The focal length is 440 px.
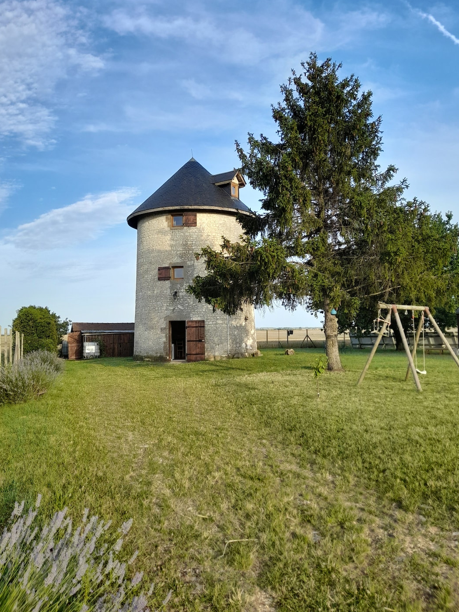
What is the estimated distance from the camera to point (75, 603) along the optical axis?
2.56 m

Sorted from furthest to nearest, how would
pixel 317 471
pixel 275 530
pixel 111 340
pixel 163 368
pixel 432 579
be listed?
pixel 111 340, pixel 163 368, pixel 317 471, pixel 275 530, pixel 432 579

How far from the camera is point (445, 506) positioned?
14.3 feet

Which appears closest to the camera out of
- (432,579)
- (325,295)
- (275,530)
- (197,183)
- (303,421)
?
(432,579)

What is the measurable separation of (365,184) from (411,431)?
10.7 meters

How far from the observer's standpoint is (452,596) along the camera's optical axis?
3018mm

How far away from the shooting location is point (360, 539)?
376 centimetres

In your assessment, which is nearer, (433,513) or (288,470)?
(433,513)

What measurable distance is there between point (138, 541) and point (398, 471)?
314 cm

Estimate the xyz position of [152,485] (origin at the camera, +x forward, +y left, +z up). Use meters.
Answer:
(5.00, 0.87, -2.02)

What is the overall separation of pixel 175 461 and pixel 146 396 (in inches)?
230

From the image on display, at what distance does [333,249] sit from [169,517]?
1297 centimetres

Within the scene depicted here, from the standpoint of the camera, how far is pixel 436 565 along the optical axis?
3406 millimetres

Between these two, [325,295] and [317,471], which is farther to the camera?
[325,295]

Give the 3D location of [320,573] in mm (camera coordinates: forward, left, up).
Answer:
(3347, -676, -1995)

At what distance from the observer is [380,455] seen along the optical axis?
5.88 metres

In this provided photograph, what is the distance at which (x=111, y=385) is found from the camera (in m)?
14.0

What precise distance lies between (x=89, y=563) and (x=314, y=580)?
164 centimetres

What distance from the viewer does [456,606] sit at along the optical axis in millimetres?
2924

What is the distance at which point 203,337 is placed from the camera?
75.2ft

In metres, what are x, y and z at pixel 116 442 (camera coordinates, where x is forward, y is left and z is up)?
(6.92, 1.78, -2.13)

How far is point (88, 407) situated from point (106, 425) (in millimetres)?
2133

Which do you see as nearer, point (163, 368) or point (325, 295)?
point (325, 295)
